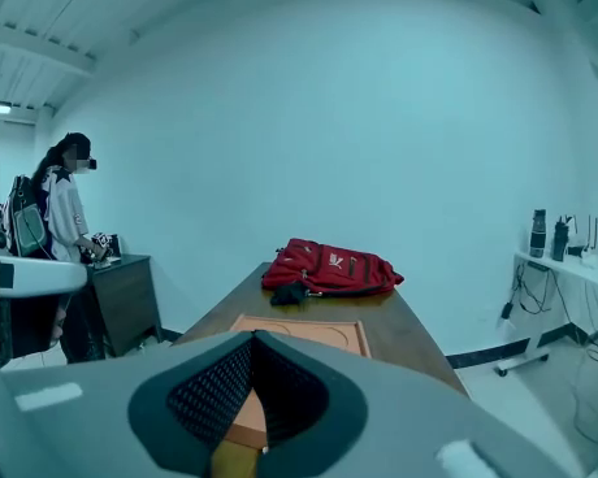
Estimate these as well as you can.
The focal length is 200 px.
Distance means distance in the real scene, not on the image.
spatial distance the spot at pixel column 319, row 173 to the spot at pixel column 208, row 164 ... 63 centimetres
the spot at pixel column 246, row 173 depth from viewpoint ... 102 centimetres
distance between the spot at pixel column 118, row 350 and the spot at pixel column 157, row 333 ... 38 centimetres
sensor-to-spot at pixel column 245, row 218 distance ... 106 centimetres
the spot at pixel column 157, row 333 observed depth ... 123 centimetres
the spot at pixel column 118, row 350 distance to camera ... 86 centimetres
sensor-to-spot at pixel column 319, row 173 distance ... 98 centimetres
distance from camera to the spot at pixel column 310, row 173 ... 98 centimetres
